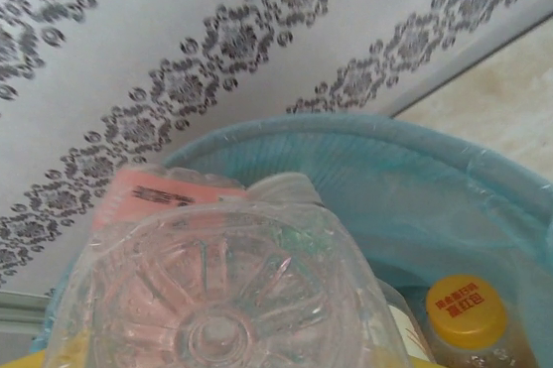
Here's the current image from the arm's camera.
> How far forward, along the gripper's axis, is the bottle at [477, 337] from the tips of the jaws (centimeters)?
5.4 cm
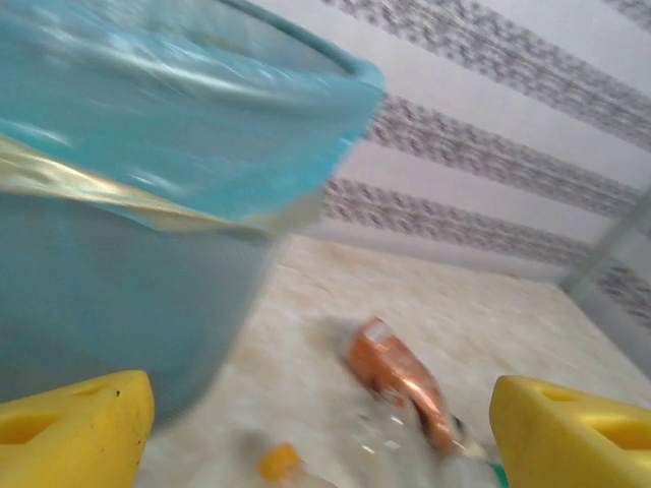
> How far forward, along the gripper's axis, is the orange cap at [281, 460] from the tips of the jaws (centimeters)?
11.9 cm
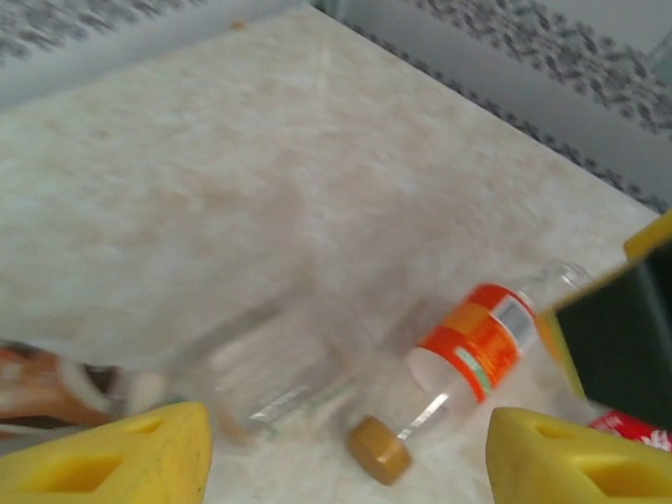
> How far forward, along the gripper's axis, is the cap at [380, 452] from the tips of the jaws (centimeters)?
12.9 cm
